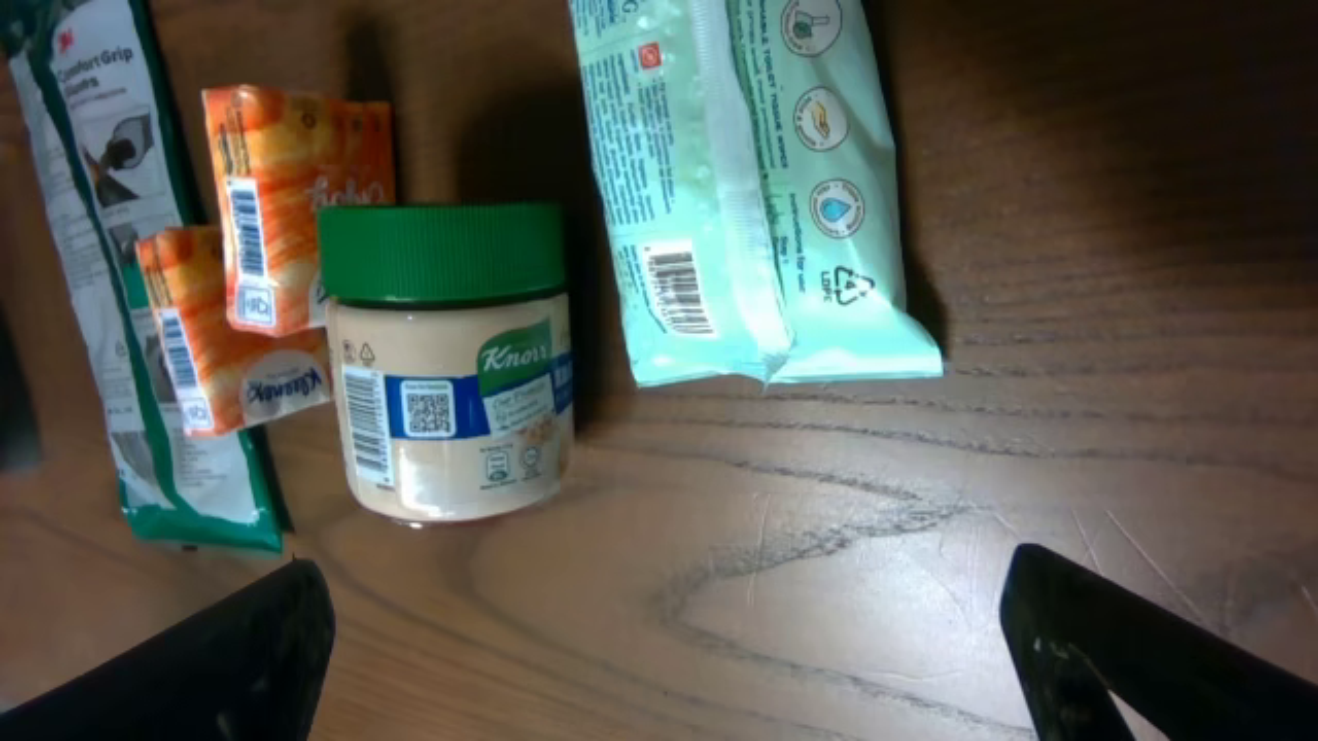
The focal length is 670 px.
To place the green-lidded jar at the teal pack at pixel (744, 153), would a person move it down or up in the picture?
up
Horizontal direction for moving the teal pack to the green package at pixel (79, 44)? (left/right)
left
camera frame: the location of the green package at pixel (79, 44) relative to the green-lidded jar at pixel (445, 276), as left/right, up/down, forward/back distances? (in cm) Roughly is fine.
21cm left, then 12cm up, then 14cm forward
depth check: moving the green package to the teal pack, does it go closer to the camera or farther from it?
closer
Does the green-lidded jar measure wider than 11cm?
no
